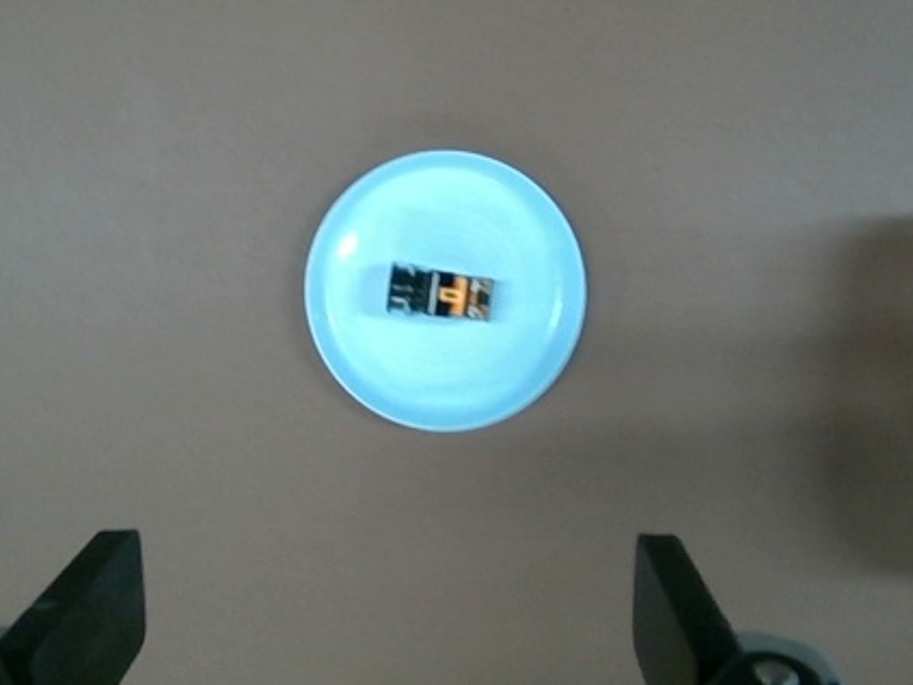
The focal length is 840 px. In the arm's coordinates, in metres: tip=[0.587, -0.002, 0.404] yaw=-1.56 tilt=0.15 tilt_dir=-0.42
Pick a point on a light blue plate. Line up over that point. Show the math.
Light blue plate: at (437, 210)
Where the gripper would land: (390, 385)
Offset right in the picture ≈ 0.033 m
Offset up in the picture ≈ 0.118 m
Picture right, in the arm's axes = (cos(yaw), sin(yaw)) = (cos(-1.56), sin(-1.56)) = (0.011, -1.000)
Picture up, in the arm's axes = (-sin(yaw), cos(yaw)) = (1.000, 0.011)
Move = offset right · picture right + offset up · picture up = 0.033 · (0.011, -1.000) + 0.118 · (1.000, 0.011) = (0.118, -0.032) m
New position = tip + move = (0.587, -0.002) + (0.118, -0.032) = (0.705, -0.034) m
Distance to move = √(0.118² + (-0.032)²) = 0.122 m
Already lined up (within 0.02 m)? 0.122 ≥ 0.02, so no
